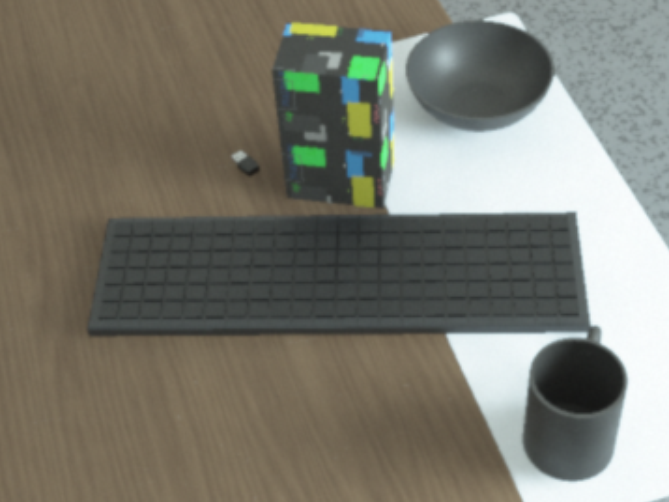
Prompt: camera to the keyboard near <342, 275> distance pls
Round it.
Response: 1.15m

Prompt: Is the box near <335, 114> at less than 3m from the camera? (yes/no)
Response: Yes

Prompt: Which of the mug near <574, 389> and the bowl near <479, 75> is at the greater distance from the camera?
Response: The bowl

Prompt: Give me the range from the camera to pixel <329, 163>. Round it.
Response: 1.19m

Prompt: Tell me how far it is between pixel <419, 314> and the box near <335, 114>. Round it.
Response: 0.19m

Prompt: Tell me which of pixel <559, 342> and pixel <0, 28> is more distant from the lens.
Response: Pixel <0, 28>

Prompt: In this image, is pixel <484, 280> over 2m away from the camera? (yes/no)
Response: No

Prompt: Work out how far pixel <204, 327> is from the camera's viewpoint. Round it.
Response: 1.13m

